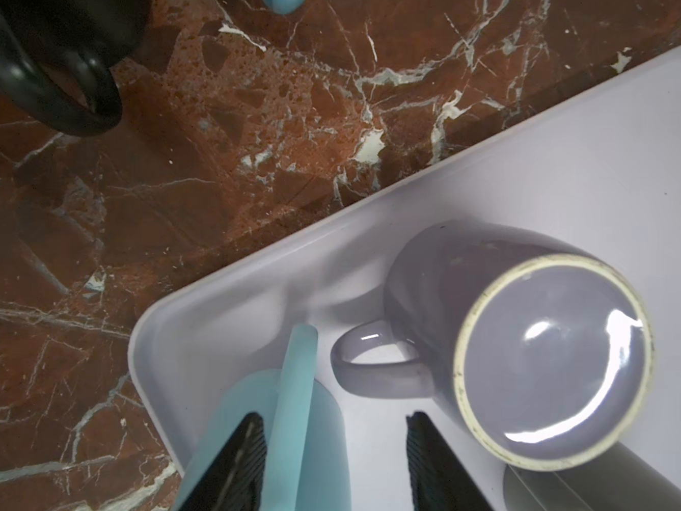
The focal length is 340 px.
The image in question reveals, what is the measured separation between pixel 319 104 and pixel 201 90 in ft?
0.216

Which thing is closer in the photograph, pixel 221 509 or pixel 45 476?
pixel 221 509

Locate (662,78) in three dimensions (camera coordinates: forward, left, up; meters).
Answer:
(0.198, -0.189, 0.097)

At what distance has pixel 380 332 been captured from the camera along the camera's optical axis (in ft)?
0.635

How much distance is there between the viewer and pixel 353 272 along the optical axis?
201 millimetres

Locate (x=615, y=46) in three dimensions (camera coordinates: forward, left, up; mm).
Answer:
(198, -162, 116)

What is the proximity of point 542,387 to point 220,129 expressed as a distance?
7.45 inches

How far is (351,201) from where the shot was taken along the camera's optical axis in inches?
7.85

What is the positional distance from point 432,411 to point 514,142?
0.158 meters

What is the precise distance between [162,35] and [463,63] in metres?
0.169

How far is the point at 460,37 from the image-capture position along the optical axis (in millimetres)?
192

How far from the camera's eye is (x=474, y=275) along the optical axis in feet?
0.416

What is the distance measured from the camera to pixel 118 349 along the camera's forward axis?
20.2cm

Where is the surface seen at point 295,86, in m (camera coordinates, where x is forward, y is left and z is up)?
(0.189, 0.025, 0.089)

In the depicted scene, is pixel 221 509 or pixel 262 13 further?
pixel 262 13

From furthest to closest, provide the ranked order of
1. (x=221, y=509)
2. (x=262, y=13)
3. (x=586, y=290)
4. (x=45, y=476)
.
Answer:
1. (x=45, y=476)
2. (x=262, y=13)
3. (x=586, y=290)
4. (x=221, y=509)

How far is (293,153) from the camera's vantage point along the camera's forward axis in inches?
7.62

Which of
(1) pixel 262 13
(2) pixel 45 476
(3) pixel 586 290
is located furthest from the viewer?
(2) pixel 45 476

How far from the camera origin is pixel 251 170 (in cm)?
19.3

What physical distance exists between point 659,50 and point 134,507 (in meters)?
0.407

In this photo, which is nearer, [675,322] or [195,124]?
[195,124]

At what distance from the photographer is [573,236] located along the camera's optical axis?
20.8 centimetres

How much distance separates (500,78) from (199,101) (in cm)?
17.3
